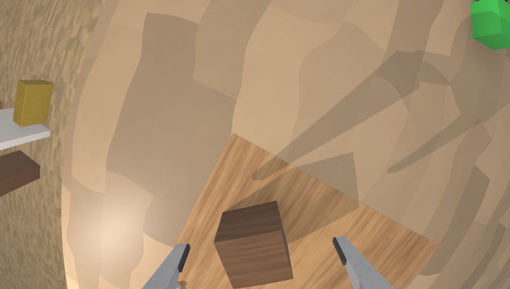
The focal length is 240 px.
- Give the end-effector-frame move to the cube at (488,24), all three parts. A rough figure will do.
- 222 millimetres right, 184 millimetres up, 24 millimetres forward.
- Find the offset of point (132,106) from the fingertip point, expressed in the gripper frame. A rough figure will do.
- 105 millimetres left, 89 millimetres up, 50 millimetres forward.
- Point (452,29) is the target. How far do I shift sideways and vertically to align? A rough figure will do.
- 187 millimetres right, 172 millimetres up.
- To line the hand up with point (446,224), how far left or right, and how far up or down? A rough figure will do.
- 210 millimetres right, 31 millimetres down.
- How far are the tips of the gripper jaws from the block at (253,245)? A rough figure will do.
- 6 millimetres.
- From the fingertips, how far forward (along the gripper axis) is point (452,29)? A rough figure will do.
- 49 millimetres.
